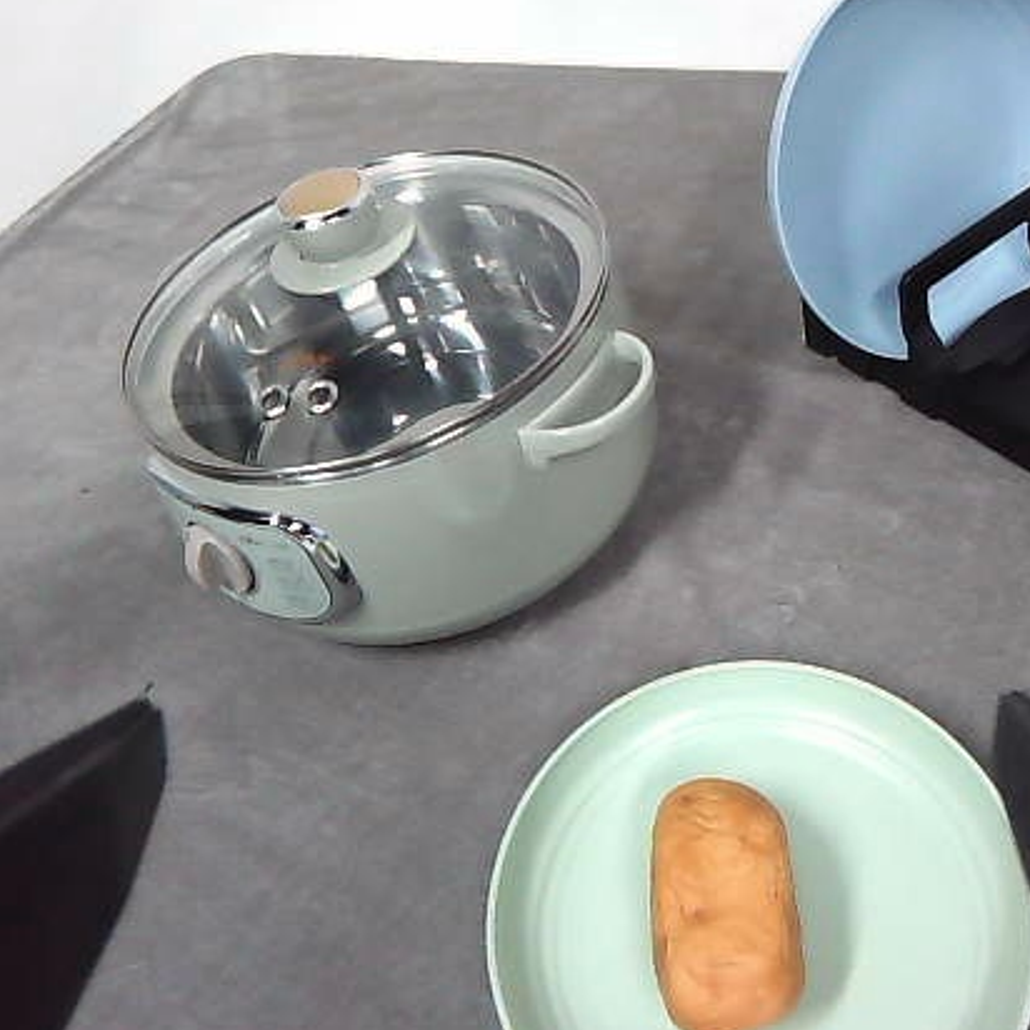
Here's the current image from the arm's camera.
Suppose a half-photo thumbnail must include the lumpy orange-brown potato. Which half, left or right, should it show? right
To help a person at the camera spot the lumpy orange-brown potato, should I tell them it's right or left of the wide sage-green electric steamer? right
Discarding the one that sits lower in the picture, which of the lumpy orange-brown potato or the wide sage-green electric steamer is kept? the wide sage-green electric steamer
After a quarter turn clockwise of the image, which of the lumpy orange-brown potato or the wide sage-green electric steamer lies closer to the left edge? the lumpy orange-brown potato
